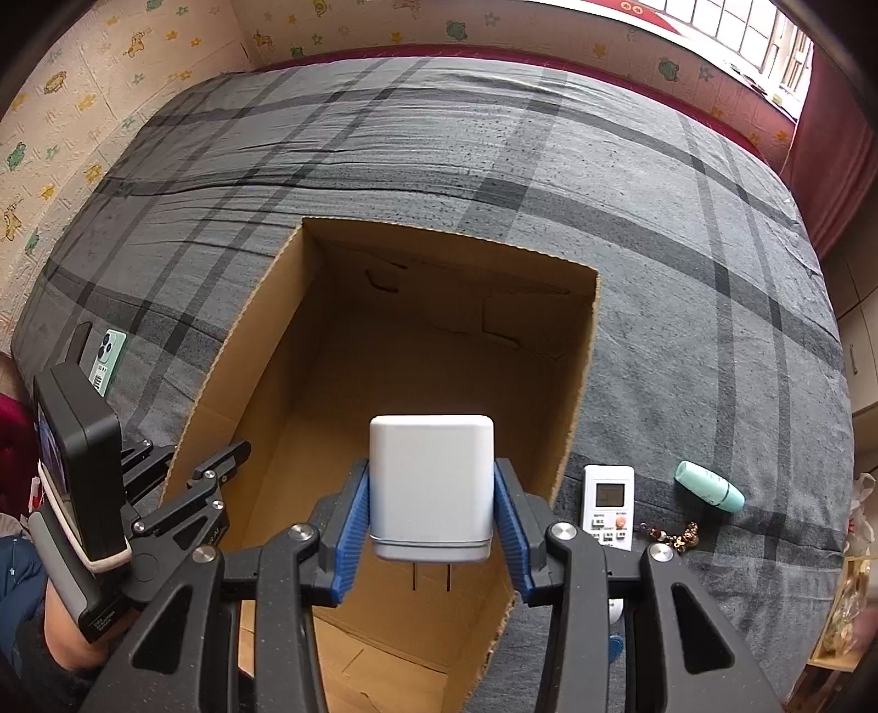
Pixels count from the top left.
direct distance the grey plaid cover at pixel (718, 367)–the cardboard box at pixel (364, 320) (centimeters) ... 37
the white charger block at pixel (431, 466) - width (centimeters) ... 4
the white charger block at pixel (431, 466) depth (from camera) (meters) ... 0.10
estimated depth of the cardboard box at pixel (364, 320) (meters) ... 0.31
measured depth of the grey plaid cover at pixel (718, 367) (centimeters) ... 26
